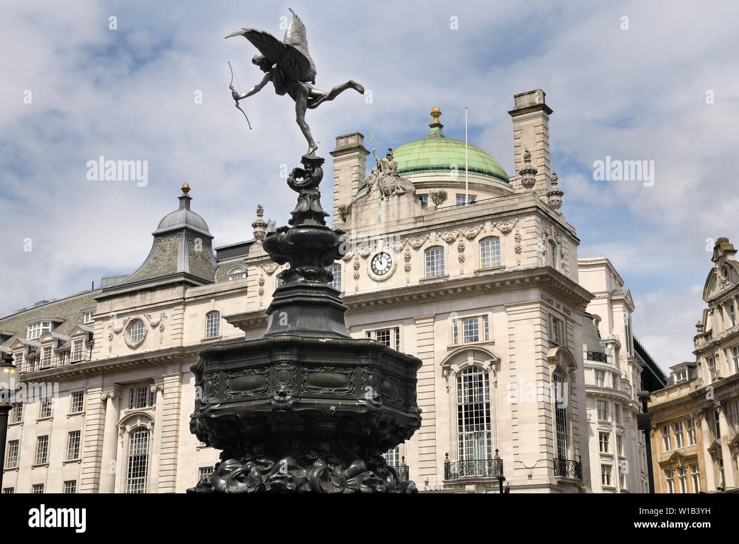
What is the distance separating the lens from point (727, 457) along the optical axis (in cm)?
6181

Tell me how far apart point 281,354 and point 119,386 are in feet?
159

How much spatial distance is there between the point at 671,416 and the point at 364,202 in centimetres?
3478

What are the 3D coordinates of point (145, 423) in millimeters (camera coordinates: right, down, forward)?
(-13891, 9408, 57625)

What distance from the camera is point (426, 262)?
155ft

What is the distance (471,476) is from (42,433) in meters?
34.2

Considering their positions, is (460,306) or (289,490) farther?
(460,306)

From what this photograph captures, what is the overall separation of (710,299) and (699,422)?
30.9 feet

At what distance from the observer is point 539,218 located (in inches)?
1779

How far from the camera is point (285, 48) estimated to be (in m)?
15.7

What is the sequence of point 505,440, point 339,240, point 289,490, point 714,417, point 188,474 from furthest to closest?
point 714,417 > point 188,474 > point 505,440 > point 339,240 > point 289,490

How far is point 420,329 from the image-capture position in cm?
4631

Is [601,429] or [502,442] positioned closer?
[502,442]

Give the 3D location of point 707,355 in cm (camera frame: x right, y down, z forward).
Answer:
(2363, 586, 6488)

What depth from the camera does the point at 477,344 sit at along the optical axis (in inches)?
1750

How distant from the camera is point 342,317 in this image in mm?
15617

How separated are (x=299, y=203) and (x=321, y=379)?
347 cm

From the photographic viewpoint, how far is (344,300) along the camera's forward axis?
154 feet

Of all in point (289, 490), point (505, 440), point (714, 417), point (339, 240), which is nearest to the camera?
point (289, 490)

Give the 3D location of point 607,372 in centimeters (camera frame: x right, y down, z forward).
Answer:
(1956, 823, 7612)

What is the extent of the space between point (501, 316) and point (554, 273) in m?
3.22

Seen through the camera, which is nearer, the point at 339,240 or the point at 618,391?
the point at 339,240

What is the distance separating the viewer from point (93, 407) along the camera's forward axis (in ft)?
196
